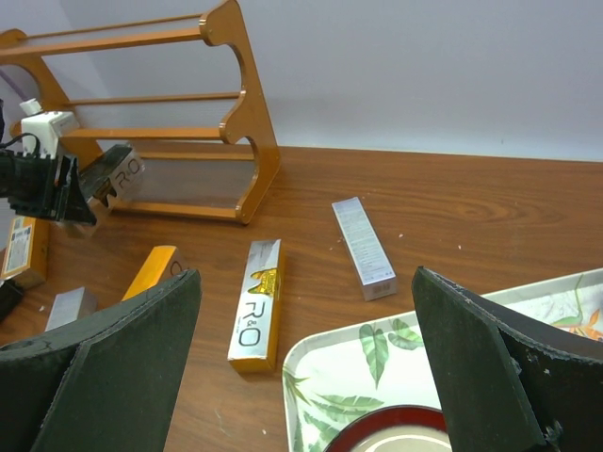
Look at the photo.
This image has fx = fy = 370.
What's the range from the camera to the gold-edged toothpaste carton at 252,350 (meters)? Somewhere near 0.430 metres.
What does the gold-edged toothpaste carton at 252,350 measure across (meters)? It measures about 0.053 metres.
